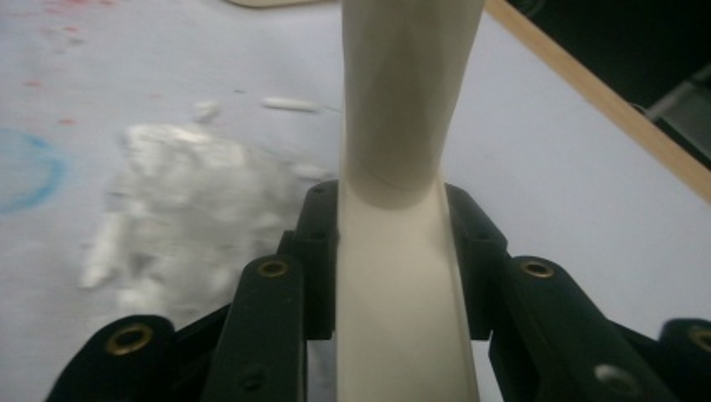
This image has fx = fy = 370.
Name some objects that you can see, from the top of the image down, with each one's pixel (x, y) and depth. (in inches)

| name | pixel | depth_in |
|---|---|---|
| small white stick | [272, 103] | 8.3 |
| beige plastic object | [401, 329] | 3.6 |

